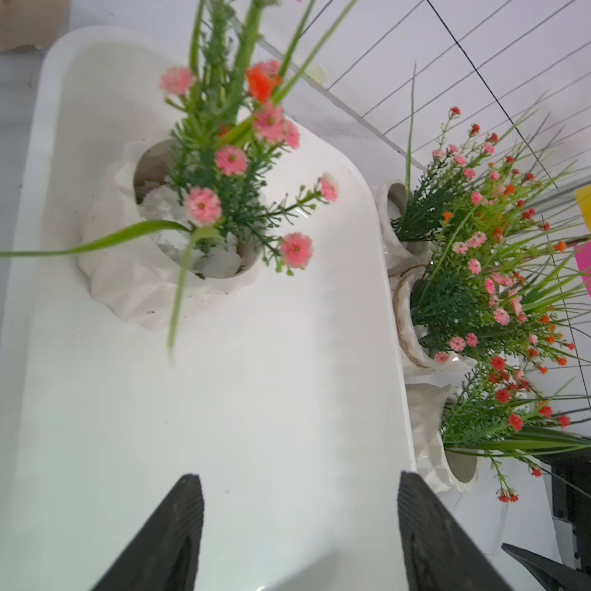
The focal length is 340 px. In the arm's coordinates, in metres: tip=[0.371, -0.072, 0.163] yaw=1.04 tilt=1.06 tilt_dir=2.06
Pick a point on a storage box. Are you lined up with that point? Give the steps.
Storage box: at (265, 411)
Spot straight below the gripper: (125, 462)
Error right in the picture ~ 0.098 m
Error up in the picture ~ 0.029 m
Picture right, in the arm's axes = (cos(yaw), sin(yaw)) = (cos(1.04), sin(1.04)) = (0.506, 0.862)
Picture up, in the arm's axes = (-sin(yaw), cos(yaw)) = (-0.862, 0.506)
Move = error right * picture right + error up * picture up = 0.098 * (0.506, 0.862) + 0.029 * (-0.862, 0.506) = (0.025, 0.099) m
Goal = tip + move = (0.371, -0.072) + (0.025, 0.099) = (0.396, 0.027) m
Length of the move = sqrt(0.025**2 + 0.099**2) = 0.102 m
Lined up (within 0.02 m)? 0.102 >= 0.02, so no
